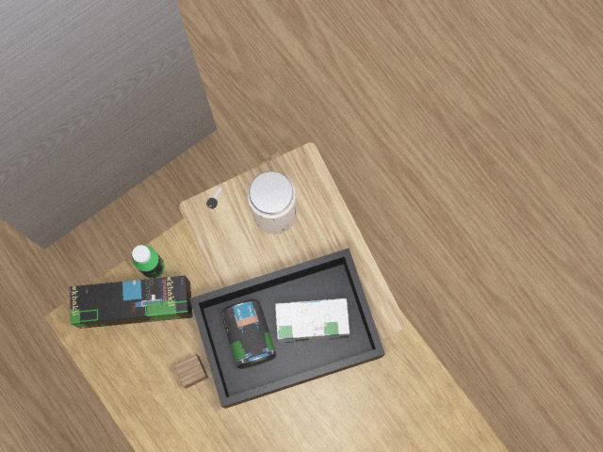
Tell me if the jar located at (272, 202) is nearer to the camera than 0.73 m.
no
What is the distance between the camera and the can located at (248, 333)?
1.63 m
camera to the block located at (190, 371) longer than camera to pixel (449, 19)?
no
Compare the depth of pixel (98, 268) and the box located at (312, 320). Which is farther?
pixel (98, 268)
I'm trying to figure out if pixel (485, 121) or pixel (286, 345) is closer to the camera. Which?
pixel (286, 345)
